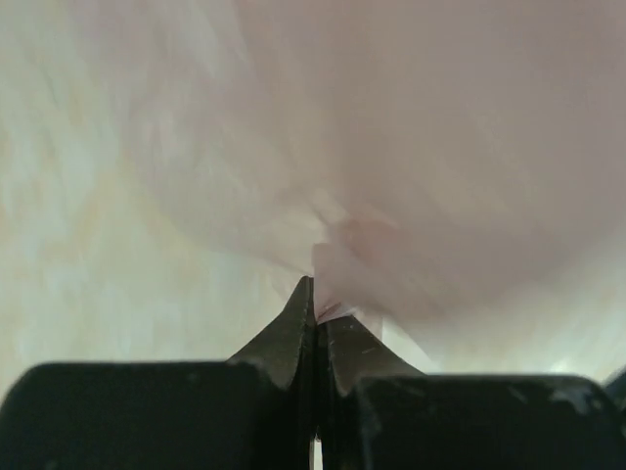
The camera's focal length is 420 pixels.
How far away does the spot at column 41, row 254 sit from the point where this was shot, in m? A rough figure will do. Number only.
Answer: 0.22
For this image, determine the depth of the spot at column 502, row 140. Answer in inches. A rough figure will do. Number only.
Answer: 9
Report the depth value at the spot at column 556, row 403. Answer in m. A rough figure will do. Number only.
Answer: 0.03
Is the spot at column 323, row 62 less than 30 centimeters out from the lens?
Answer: yes
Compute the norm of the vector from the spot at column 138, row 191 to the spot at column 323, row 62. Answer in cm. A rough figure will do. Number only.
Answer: 12
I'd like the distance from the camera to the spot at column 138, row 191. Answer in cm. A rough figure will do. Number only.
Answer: 22
